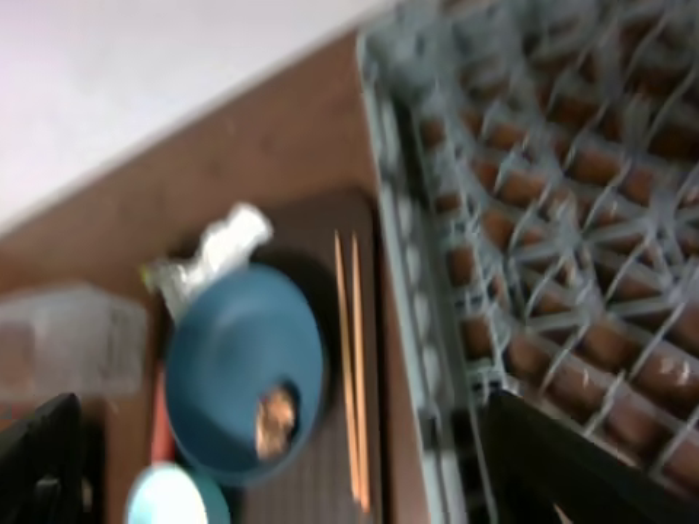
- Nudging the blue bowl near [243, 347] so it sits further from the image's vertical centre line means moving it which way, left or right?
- left
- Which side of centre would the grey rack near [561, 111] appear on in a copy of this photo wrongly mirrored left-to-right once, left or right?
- left
